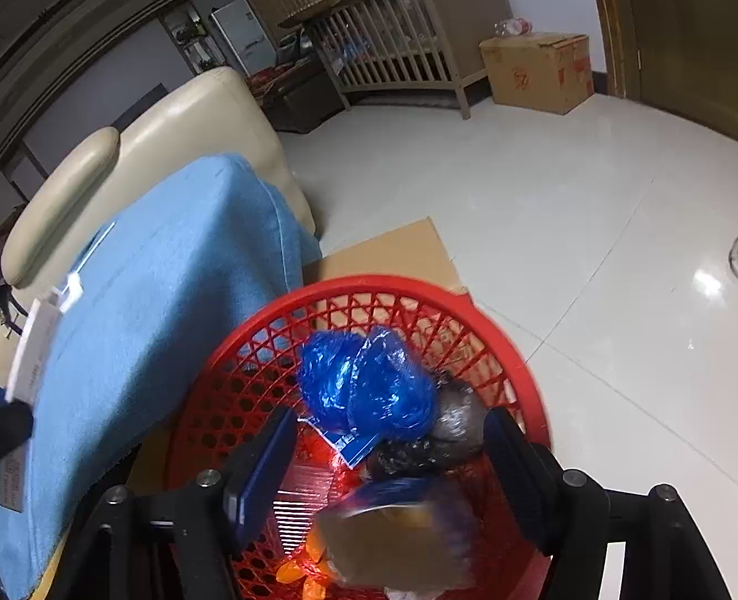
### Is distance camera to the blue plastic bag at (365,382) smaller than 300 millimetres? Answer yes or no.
Yes.

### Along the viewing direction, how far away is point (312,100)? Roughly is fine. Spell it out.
Two thousand three hundred eight millimetres.

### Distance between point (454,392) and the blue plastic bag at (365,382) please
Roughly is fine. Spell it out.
Fifty-six millimetres.

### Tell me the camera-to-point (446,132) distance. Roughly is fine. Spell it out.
One thousand five hundred fifty-eight millimetres.

